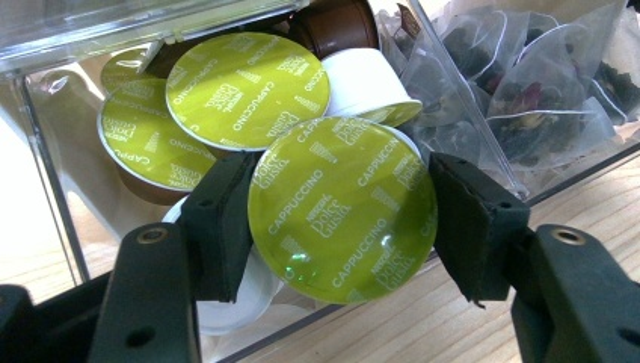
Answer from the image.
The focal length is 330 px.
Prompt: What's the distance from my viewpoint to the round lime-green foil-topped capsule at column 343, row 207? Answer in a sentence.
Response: The round lime-green foil-topped capsule at column 343, row 207 lies at roughly 81 mm from the camera.

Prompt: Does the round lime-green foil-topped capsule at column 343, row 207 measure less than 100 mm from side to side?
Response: yes

